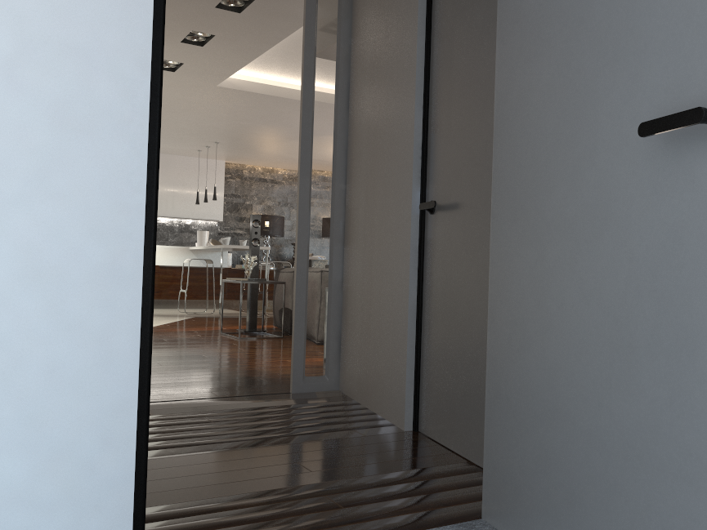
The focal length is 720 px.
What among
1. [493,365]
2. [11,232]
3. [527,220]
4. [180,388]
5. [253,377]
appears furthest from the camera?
[253,377]

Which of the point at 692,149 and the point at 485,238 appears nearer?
the point at 692,149

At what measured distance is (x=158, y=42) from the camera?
157 cm

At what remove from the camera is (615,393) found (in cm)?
143

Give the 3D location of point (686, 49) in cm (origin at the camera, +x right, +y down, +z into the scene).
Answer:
(61, -40, 126)

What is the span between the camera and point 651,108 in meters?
1.35

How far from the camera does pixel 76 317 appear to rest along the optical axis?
1477 mm

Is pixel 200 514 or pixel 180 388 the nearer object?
pixel 200 514

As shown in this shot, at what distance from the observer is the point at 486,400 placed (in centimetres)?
198

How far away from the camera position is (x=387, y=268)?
340 centimetres

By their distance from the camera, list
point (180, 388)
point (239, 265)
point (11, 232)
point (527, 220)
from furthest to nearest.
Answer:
point (239, 265) > point (180, 388) > point (527, 220) > point (11, 232)

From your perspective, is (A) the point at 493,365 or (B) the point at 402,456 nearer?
(A) the point at 493,365

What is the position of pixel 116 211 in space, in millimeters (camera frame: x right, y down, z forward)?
(-469, -106, 1508)

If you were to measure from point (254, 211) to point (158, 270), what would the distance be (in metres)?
2.18

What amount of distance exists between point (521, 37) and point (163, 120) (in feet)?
26.5

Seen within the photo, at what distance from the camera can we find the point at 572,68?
162cm

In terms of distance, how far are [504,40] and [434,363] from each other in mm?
1439

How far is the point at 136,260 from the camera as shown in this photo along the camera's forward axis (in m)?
1.52

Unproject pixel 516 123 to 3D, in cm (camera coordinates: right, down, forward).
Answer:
(43, -38, 187)

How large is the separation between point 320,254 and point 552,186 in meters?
2.53

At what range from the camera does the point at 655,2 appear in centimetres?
135

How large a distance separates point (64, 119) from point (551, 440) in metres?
1.25

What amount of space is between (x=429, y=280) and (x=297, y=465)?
951 mm
